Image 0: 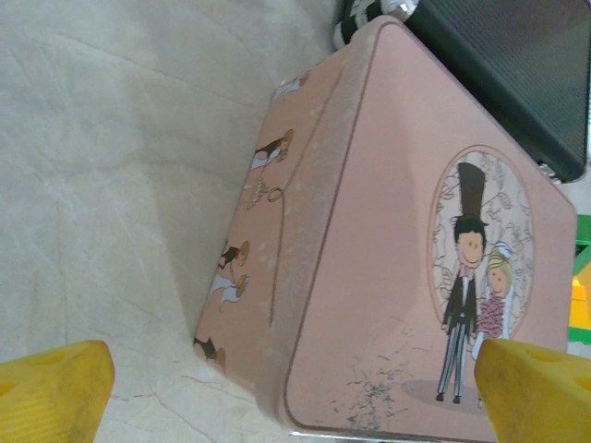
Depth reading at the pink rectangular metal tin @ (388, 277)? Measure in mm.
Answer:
151 millimetres
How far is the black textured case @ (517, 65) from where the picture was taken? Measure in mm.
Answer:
266 millimetres
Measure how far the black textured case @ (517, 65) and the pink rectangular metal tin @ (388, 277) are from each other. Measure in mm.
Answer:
222 millimetres
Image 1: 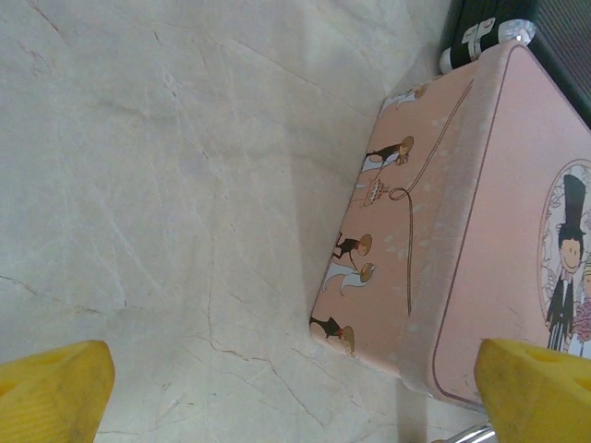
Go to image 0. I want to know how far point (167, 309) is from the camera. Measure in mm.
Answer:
183 millimetres
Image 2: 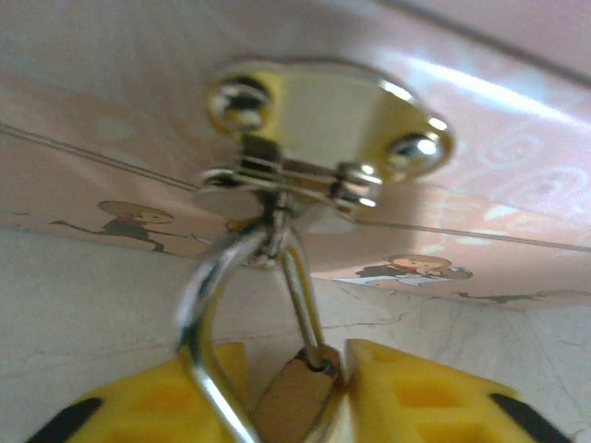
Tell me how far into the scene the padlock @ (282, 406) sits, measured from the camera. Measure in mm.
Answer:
78 millimetres
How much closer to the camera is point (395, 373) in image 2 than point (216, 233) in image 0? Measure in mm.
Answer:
127 millimetres
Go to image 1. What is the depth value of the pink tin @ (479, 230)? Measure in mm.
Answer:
158 millimetres
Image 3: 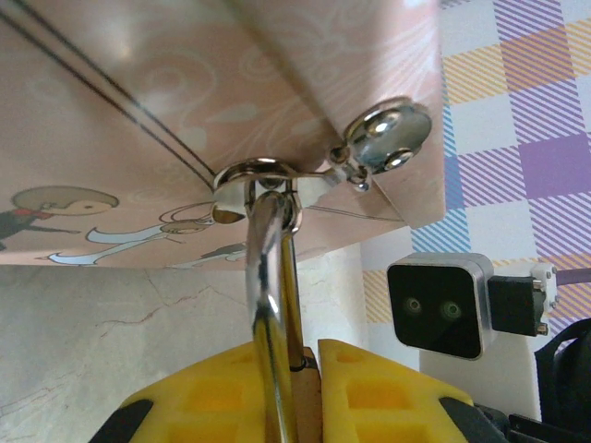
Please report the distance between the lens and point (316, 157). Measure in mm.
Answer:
67 millimetres
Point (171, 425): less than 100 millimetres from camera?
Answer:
yes
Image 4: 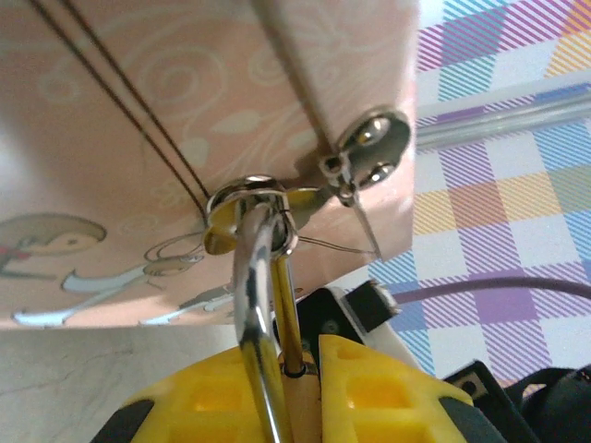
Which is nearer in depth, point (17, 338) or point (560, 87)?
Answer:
point (17, 338)
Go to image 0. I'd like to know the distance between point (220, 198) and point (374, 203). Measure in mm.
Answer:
90 millimetres
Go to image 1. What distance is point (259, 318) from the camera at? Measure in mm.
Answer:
197 millimetres
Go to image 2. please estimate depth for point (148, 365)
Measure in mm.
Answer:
87 millimetres
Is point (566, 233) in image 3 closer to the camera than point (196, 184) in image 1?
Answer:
no
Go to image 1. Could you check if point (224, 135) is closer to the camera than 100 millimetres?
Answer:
no
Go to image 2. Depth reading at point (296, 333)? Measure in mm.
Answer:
101 millimetres
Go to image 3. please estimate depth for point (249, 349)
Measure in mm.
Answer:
83 millimetres
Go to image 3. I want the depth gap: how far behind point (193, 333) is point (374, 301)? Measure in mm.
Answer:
434 millimetres
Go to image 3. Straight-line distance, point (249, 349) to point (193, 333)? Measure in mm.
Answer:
108 millimetres
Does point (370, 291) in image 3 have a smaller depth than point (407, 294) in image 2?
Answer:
no
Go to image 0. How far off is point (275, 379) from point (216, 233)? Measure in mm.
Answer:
95 millimetres
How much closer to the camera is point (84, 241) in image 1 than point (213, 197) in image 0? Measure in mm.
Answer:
44 millimetres
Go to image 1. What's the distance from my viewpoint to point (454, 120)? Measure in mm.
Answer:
185 millimetres
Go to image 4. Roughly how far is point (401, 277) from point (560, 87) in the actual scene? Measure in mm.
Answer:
457 millimetres
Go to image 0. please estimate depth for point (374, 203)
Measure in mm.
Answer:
148 millimetres
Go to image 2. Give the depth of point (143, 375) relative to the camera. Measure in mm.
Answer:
71 millimetres
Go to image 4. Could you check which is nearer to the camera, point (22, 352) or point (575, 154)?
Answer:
point (22, 352)
